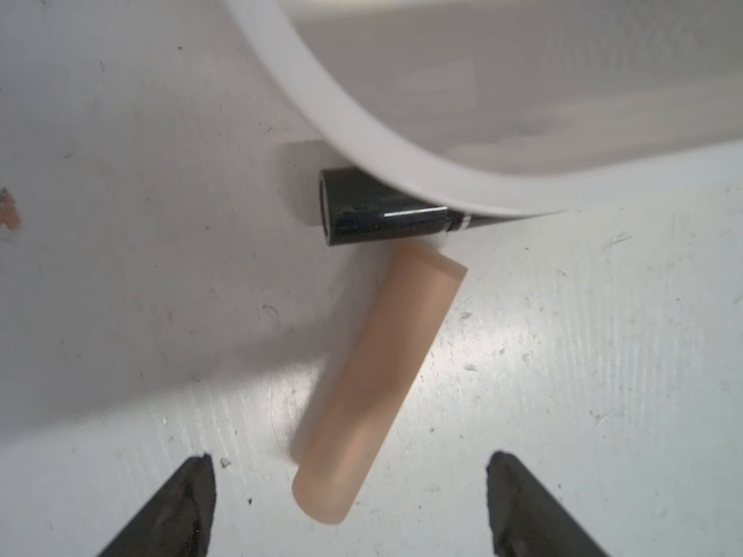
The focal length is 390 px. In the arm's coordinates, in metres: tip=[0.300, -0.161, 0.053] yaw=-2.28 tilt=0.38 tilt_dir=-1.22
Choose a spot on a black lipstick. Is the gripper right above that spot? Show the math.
Black lipstick: pixel (380, 215)
Spot straight below the gripper: (308, 379)
Error right in the picture ~ 0.017 m
Error up in the picture ~ 0.054 m
Picture right, in the arm's axes = (cos(yaw), sin(yaw)) = (cos(-2.28), sin(-2.28)) = (-0.651, -0.759)
Picture up, in the arm's axes = (-sin(yaw), cos(yaw)) = (0.759, -0.651)
Move = error right * picture right + error up * picture up = 0.017 * (-0.651, -0.759) + 0.054 * (0.759, -0.651) = (0.030, -0.048) m
Target = tip + move = (0.300, -0.161) + (0.030, -0.048) = (0.330, -0.209) m
Length of the move = sqrt(0.030**2 + (-0.048)**2) = 0.057 m
Lined up (within 0.02 m)? 0.057 >= 0.02, so no
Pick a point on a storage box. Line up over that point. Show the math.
Storage box: pixel (528, 105)
Spot straight below the gripper: (308, 379)
Error right in the picture ~ 0.073 m
Error up in the picture ~ 0.086 m
Picture right, in the arm's axes = (cos(yaw), sin(yaw)) = (cos(-2.28), sin(-2.28)) = (-0.651, -0.759)
Picture up, in the arm's axes = (-sin(yaw), cos(yaw)) = (0.759, -0.651)
Move = error right * picture right + error up * picture up = 0.073 * (-0.651, -0.759) + 0.086 * (0.759, -0.651) = (0.018, -0.111) m
Target = tip + move = (0.300, -0.161) + (0.018, -0.111) = (0.318, -0.272) m
Length of the move = sqrt(0.018**2 + (-0.111)**2) = 0.112 m
Already lined up (within 0.02 m)? 0.112 >= 0.02, so no
